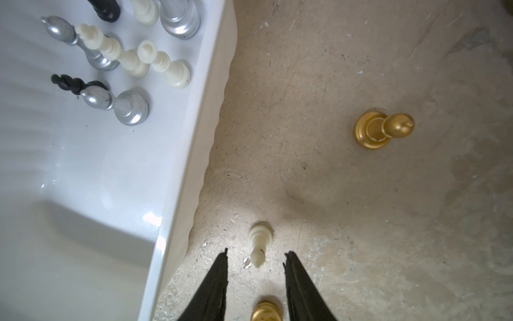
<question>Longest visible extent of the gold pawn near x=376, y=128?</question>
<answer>around 35 mm</answer>
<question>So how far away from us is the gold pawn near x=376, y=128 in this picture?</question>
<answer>around 121 mm</answer>
